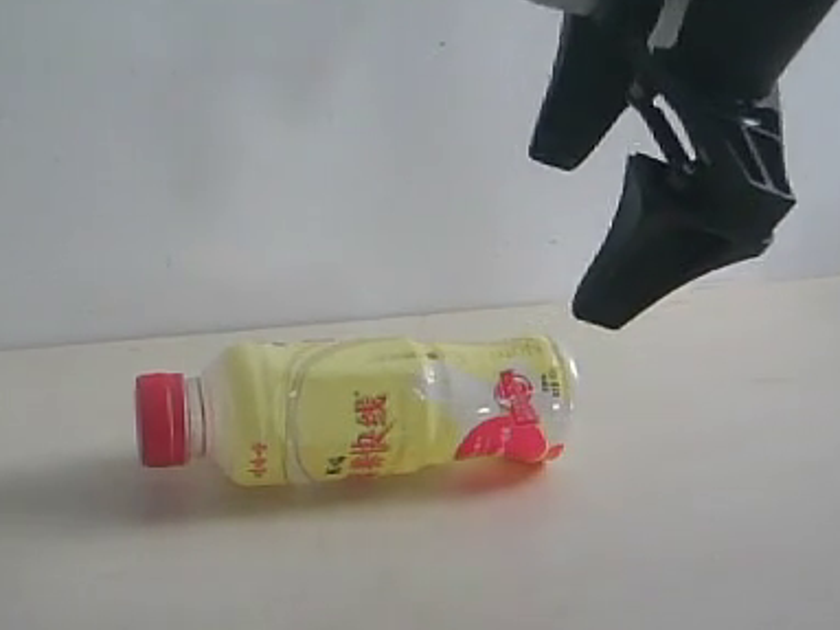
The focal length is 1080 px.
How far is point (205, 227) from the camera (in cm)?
59.3
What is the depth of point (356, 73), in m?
0.582
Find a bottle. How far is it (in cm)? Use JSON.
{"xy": [286, 413], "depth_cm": 46.3}
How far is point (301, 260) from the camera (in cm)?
62.9
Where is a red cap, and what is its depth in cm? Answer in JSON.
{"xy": [163, 442], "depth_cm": 45.9}
